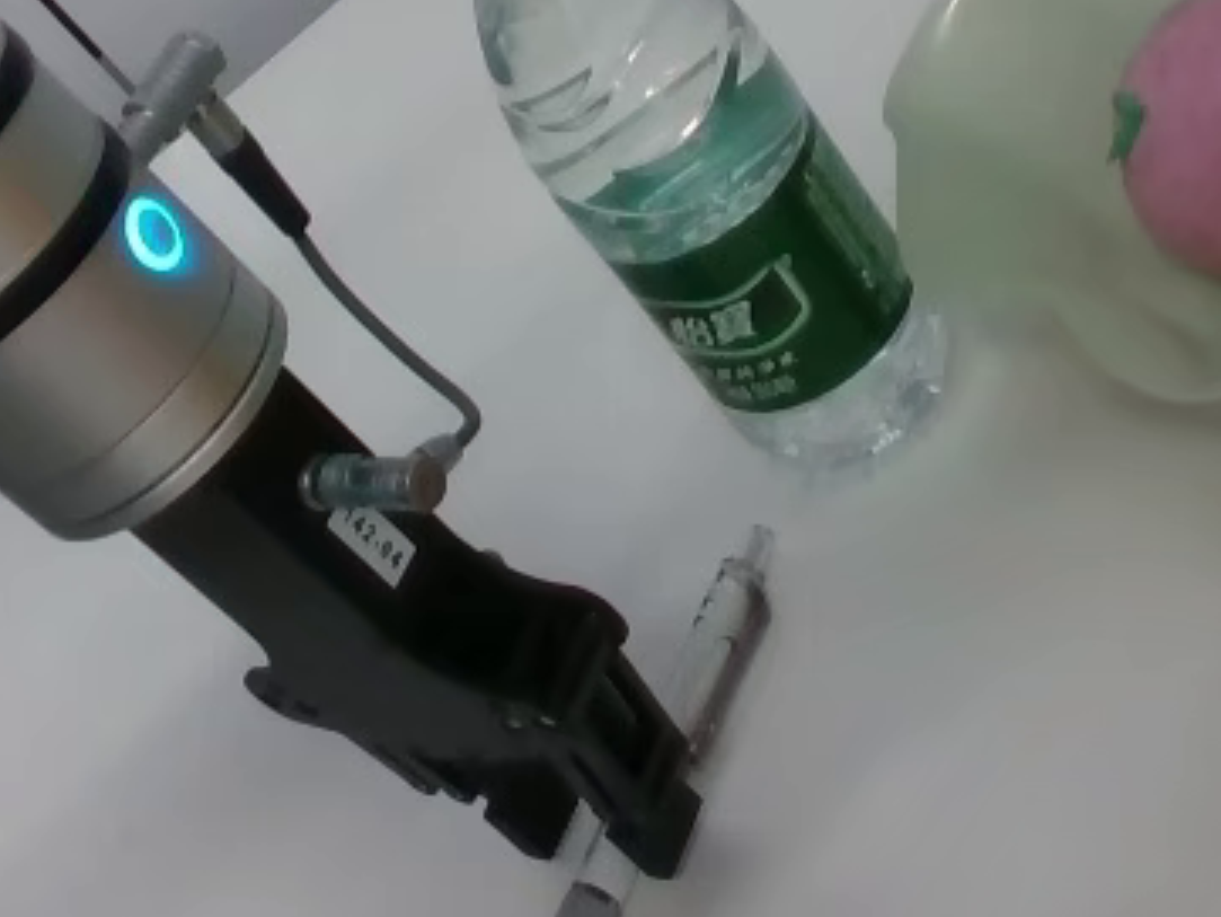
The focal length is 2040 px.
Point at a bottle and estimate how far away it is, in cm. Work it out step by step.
Location: (688, 197)
Opposite edges: (561, 211), (776, 58)
Apparent span = √((776 - 561)² + (211 - 58)²) = 264 px
Actual span ≈ 5.8 cm
Depth = focal length × actual span / apparent span = 2040 × 5.8 / 264 = 44.8 cm
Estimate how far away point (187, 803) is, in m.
0.540
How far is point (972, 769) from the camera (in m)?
0.414
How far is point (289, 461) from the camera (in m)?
0.360
